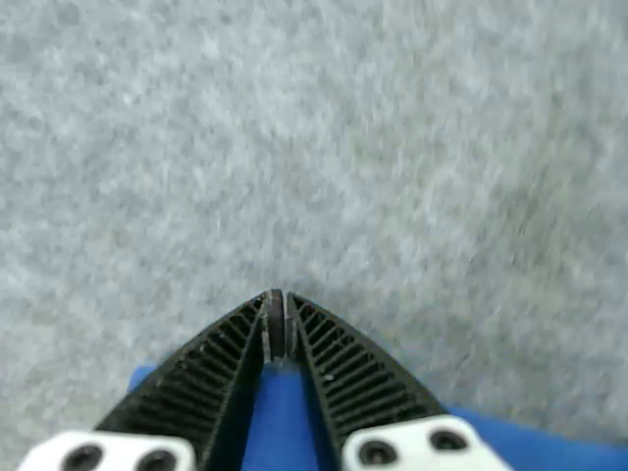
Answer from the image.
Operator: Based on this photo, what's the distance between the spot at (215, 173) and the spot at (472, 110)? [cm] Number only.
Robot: 8
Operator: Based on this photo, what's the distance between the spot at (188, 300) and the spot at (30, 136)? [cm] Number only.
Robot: 7
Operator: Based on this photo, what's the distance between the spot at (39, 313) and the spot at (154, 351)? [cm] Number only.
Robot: 3
